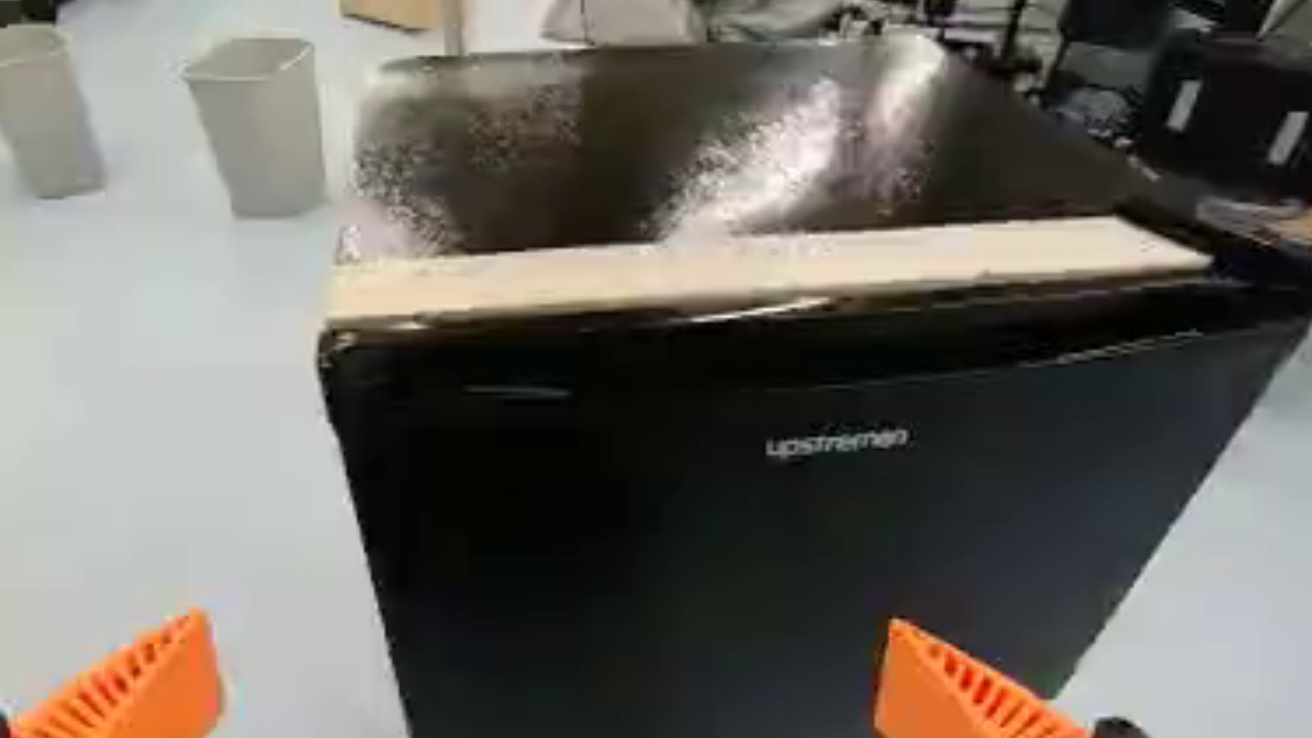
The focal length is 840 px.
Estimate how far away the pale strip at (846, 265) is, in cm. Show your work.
Real size ≈ 42.9 cm
Opposite edges: (329, 297), (1181, 245)
Apparent size = √((1181 − 329)² + (297 − 245)²) = 854 px
Distance from the camera = focal length × real size ÷ apparent size = 840 × 42.9 ÷ 854 = 42.2 cm
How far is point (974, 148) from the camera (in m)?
0.524
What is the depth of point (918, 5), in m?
2.233
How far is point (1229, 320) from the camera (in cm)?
40.1
